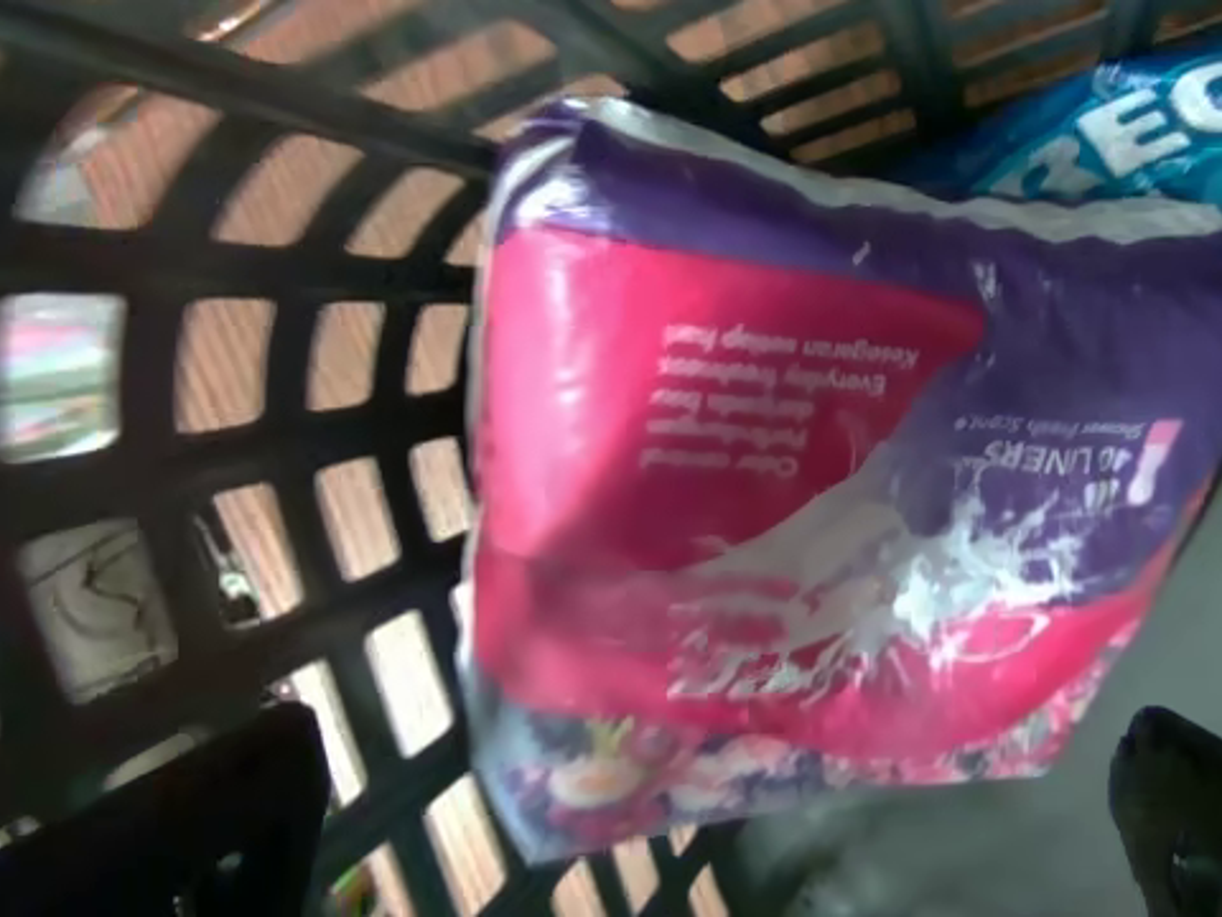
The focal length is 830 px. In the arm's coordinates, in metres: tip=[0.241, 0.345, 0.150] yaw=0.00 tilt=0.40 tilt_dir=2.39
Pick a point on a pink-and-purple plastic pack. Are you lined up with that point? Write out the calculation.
Pink-and-purple plastic pack: pixel (861, 485)
Where the gripper would land: (789, 617)
Gap right in the picture ≈ 0.010 m
Gap up in the picture ≈ 0.022 m
Picture right, in the arm's axes = (cos(yaw), sin(yaw)) = (cos(0.00), sin(0.00)) = (1.000, 0.000)
Picture up, in the arm's axes = (-sin(yaw), cos(yaw)) = (0.000, 1.000)
Move = gap right · picture right + gap up · picture up = 0.010 · (1.000, 0.000) + 0.022 · (0.000, 1.000) = (0.010, 0.022) m
Target = tip + move = (0.241, 0.345) + (0.010, 0.022) = (0.251, 0.367) m
Length of the move = √(0.010² + 0.022²) = 0.024 m
Lined up (within 0.02 m)? 0.024 ≥ 0.02, so no
